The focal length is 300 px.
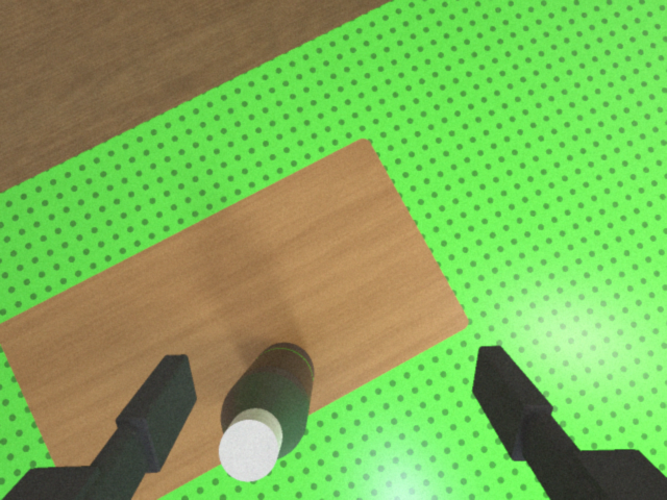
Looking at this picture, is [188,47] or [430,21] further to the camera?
[188,47]

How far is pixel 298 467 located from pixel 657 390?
0.330 m

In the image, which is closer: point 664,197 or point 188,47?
point 664,197

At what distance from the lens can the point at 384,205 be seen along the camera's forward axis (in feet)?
0.935

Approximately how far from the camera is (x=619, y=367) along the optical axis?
27.7cm

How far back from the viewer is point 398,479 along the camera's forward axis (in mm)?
267

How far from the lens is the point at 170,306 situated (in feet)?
0.905

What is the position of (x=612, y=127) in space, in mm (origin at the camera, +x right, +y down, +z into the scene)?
(269, -118, 293)

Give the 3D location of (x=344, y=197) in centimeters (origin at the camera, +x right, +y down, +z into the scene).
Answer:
(1.0, -4.9, 28.5)

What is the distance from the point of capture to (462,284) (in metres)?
0.281

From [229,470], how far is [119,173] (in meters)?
0.269

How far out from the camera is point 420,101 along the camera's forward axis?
293 millimetres

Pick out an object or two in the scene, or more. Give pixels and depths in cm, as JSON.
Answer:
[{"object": "bottle", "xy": [266, 411], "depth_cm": 16.7}]

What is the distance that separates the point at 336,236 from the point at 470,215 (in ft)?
0.420

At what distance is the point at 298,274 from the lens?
0.916 ft

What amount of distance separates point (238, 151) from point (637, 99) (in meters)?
0.389

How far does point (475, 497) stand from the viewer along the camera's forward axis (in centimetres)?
26.7
